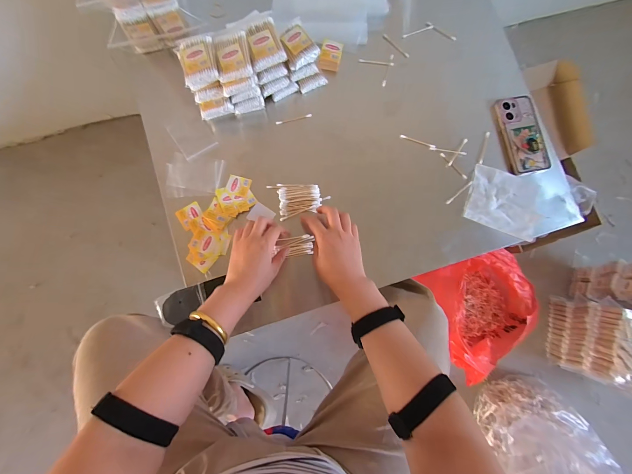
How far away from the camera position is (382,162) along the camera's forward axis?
0.554 meters

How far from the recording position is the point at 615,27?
1.135 m

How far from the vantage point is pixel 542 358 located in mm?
948

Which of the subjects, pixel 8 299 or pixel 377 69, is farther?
pixel 8 299

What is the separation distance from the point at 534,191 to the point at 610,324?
55.7cm

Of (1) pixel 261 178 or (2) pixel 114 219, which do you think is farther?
(2) pixel 114 219

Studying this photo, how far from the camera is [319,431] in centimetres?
45.1

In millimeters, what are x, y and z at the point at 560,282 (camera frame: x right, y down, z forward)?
(892, 166, 1015)

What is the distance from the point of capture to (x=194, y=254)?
1.683 feet

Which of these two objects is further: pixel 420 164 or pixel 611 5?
pixel 611 5

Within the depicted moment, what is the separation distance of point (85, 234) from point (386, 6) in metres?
1.095

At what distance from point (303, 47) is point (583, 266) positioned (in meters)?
1.102

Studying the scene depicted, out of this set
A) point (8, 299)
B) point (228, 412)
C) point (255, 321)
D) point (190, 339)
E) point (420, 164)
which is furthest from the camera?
point (8, 299)

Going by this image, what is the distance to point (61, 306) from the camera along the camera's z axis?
2.919 ft

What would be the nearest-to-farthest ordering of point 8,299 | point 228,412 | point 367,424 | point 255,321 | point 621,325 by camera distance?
point 367,424, point 255,321, point 228,412, point 621,325, point 8,299

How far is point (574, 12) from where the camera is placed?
1.081m

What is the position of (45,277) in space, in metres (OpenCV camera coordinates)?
(-0.875, 0.132, 0.900)

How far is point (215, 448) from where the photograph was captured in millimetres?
408

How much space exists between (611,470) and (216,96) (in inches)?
50.55

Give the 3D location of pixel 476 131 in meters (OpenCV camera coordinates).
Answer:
(0.330, -0.216, 0.572)

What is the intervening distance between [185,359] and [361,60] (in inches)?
24.11

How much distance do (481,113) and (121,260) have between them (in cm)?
113.7

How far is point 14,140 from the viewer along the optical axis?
935 mm
